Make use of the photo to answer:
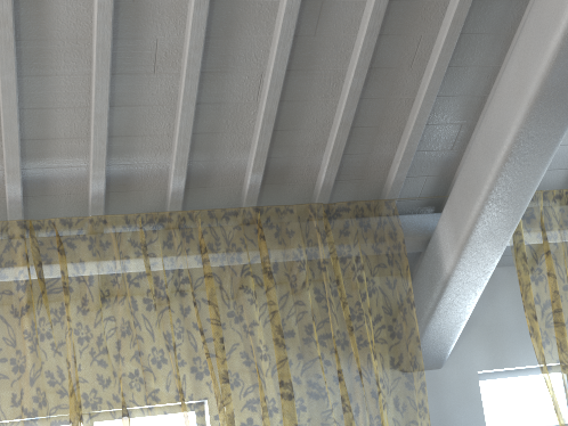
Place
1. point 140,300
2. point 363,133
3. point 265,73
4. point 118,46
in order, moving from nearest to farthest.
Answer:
point 118,46, point 265,73, point 363,133, point 140,300

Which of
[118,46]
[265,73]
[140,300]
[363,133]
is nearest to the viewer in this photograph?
[118,46]

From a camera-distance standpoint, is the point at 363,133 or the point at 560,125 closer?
the point at 560,125

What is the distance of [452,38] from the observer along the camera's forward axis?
16.7 feet

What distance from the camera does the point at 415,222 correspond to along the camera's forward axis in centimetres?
604

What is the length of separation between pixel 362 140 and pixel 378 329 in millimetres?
5826

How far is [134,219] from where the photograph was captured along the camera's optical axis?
1136cm

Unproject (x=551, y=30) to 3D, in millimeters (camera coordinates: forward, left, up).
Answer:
(4594, -1184, 805)

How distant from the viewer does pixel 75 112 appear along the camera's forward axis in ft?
16.3

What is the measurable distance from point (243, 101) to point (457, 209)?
1.33m

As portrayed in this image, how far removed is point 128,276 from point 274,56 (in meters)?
6.72

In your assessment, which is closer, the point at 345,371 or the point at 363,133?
the point at 363,133

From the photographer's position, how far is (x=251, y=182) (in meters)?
5.56

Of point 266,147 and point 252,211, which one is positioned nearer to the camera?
point 266,147

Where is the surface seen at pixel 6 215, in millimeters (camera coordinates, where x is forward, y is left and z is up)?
(5404, 1487, -16)

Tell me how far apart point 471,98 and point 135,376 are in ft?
20.7

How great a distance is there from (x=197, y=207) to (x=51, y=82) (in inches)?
48.4

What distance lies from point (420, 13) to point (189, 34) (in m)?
1.14

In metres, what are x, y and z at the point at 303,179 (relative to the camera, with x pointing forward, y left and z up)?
(5.73, -0.11, 0.19)

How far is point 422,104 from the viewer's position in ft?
17.7

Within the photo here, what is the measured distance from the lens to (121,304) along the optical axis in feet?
36.8

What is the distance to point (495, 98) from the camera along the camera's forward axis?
5113mm

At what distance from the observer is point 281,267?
11561 millimetres
